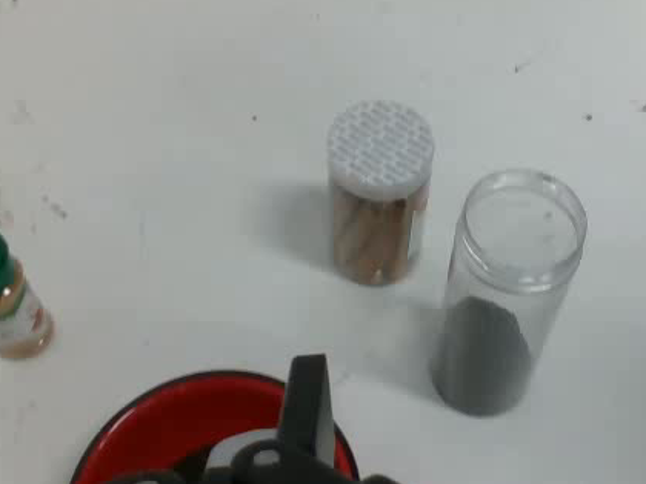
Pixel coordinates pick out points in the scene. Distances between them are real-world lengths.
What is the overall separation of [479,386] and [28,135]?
1.256 feet

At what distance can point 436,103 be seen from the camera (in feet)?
2.353

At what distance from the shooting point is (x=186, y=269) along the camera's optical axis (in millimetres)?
641

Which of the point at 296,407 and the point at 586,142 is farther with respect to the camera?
the point at 586,142

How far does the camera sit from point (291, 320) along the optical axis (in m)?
0.619

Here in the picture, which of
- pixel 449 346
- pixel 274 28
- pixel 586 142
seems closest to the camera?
pixel 449 346

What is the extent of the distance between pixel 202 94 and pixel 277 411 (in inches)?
11.40

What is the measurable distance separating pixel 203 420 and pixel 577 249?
24.3cm

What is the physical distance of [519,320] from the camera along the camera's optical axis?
18.72 inches

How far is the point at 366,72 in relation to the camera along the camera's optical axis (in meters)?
0.735

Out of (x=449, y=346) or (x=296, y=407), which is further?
(x=449, y=346)

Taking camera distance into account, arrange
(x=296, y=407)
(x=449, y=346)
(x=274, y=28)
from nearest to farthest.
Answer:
(x=296, y=407)
(x=449, y=346)
(x=274, y=28)

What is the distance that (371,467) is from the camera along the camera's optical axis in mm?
564

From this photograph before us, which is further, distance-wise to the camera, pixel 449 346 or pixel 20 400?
pixel 20 400

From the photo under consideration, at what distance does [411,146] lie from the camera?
1.789 ft

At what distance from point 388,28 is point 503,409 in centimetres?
34.0

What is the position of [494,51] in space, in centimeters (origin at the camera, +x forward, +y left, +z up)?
(74.6, -13.8, 15.4)

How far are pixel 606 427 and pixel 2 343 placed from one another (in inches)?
14.96

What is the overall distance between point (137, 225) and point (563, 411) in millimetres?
316

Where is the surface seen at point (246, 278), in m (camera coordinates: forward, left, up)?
(0.637, 0.052, -0.025)

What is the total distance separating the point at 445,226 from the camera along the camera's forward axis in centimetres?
65.7

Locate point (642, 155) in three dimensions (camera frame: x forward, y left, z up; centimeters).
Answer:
(68.7, -23.9, 6.5)

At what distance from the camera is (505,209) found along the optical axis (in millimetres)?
457
